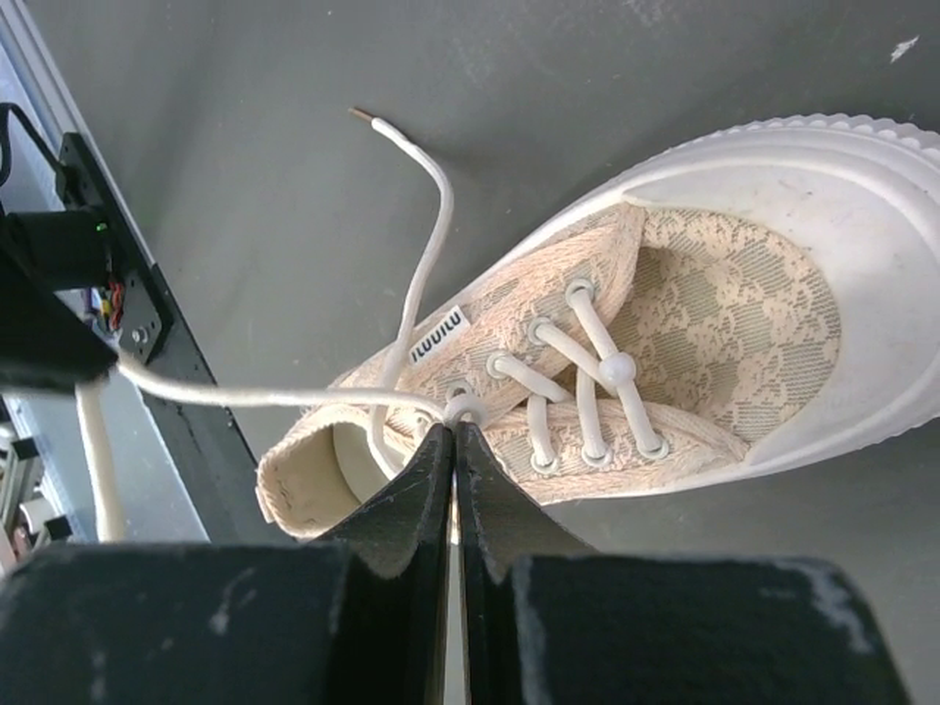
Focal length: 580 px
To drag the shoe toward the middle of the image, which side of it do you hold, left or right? left
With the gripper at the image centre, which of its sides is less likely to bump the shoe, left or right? left
